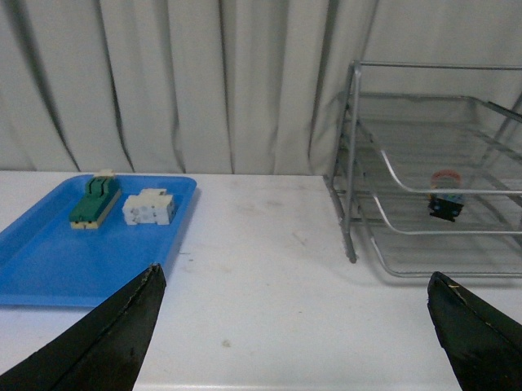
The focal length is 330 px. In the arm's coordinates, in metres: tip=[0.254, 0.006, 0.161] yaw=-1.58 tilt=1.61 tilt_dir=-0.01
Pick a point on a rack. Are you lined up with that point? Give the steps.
Rack: pixel (352, 164)
Going straight down, the gripper lands: below the picture
Offset right in the picture ≈ 0.138 m
Offset up in the picture ≈ 0.394 m
Picture right, in the arm's axes = (cos(yaw), sin(yaw)) = (cos(-1.58), sin(-1.58)) = (-0.009, -1.000)
Picture up, in the arm's axes = (-sin(yaw), cos(yaw)) = (1.000, -0.009)
Move = offset right · picture right + offset up · picture up = 0.138 · (-0.009, -1.000) + 0.394 · (1.000, -0.009) = (0.393, -0.142) m
Goal = tip + move = (0.254, 0.006) + (0.393, -0.142) = (0.647, -0.136) m
Length of the move = √(0.393² + (-0.142)²) = 0.418 m
Lined up (within 0.02 m)? 0.418 ≥ 0.02, so no
